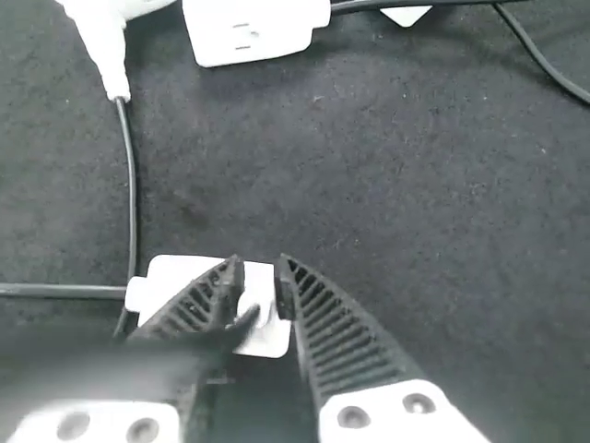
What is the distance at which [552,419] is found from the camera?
0.478 ft

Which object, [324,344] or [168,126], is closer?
[324,344]

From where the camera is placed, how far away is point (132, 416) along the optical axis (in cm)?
7.0

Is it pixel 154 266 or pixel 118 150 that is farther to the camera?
pixel 118 150

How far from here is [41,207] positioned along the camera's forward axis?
0.527 feet

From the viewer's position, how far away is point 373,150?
0.554 feet

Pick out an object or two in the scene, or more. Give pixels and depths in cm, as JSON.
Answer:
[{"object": "white plastic two-prong plug", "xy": [171, 276], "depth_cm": 13.8}]

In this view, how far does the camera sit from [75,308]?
152 mm

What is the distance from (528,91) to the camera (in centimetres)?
17.7

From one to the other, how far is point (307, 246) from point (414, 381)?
8.3 centimetres

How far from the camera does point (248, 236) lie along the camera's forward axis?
15.9cm

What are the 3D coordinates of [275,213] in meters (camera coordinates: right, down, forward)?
(-0.006, -0.001, 0.162)

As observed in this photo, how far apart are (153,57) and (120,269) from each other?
3.51 inches

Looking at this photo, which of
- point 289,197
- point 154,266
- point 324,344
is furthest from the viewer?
point 289,197

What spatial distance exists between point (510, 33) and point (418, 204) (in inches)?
3.55

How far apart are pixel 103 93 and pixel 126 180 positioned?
0.039 meters

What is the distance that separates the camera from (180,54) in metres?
0.178

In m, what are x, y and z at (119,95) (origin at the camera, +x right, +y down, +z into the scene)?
(-0.067, -0.047, 0.165)
